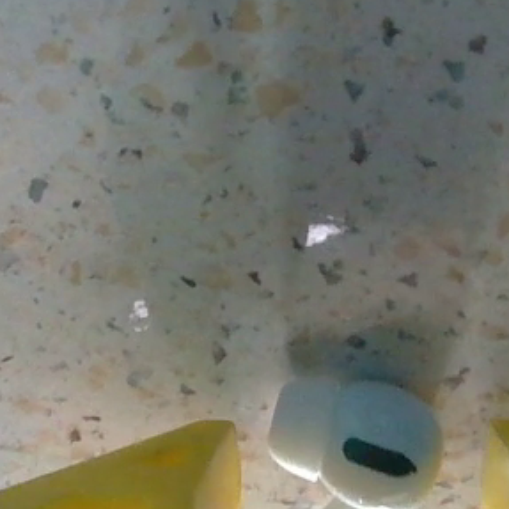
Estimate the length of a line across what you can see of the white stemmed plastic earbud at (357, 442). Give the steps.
Physical span: about 1.9 cm
Endpoints: (295, 474), (429, 407)
Span in pixels = sqrt((429 - 295)^2 + (474 - 407)^2) = 150 px
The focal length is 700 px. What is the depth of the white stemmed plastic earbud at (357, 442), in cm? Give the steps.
Distance = focal length * physical span / span in pixels = 700 * 1.9 / 150 = 8.9 cm
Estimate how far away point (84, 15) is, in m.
0.066
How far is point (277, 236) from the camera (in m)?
0.079
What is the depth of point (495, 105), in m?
0.069
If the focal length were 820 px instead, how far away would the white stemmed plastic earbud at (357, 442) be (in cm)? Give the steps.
Distance = focal length * physical span / span in pixels = 820 * 1.9 / 150 = 10.4 cm
